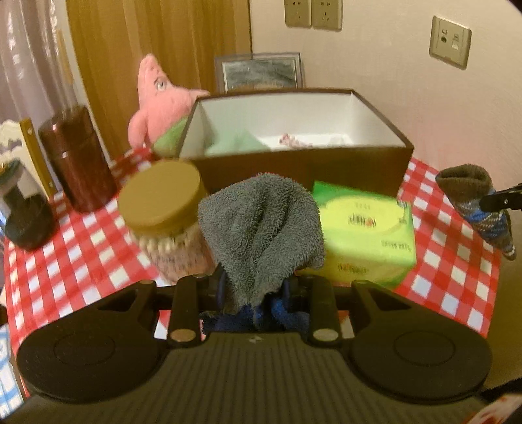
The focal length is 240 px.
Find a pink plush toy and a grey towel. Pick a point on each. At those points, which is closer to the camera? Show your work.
Pink plush toy: at (165, 105), depth ≈ 43.8 cm
Grey towel: at (260, 225), depth ≈ 12.7 cm
Compare the depths: 12.7 < 43.8
Closer to the camera: grey towel
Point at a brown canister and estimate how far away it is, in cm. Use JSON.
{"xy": [69, 139], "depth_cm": 31.4}
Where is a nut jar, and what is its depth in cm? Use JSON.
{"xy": [158, 202], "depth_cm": 21.6}
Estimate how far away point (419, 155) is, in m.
0.463
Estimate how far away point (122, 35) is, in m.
0.383
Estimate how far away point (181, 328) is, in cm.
6.1
